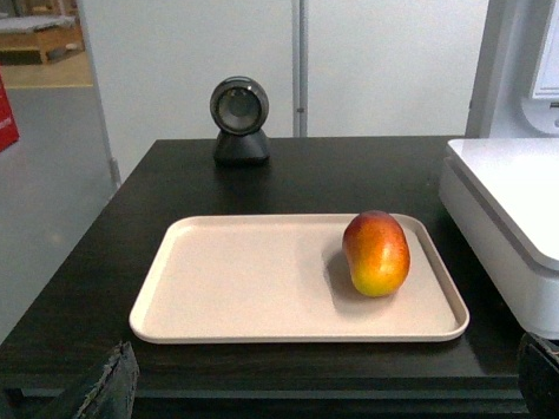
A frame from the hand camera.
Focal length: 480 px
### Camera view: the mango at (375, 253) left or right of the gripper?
Right, as far as I can tell.

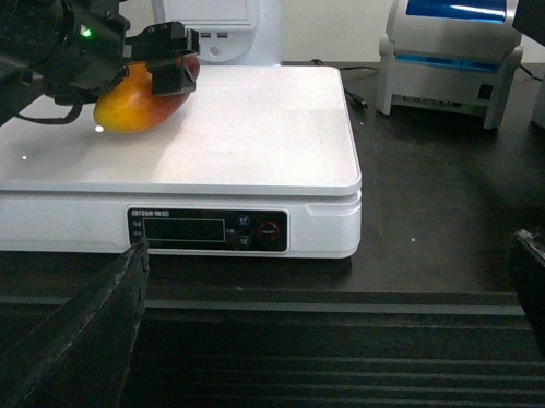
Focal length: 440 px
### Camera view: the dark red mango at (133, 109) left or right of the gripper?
Left, as far as I can tell.

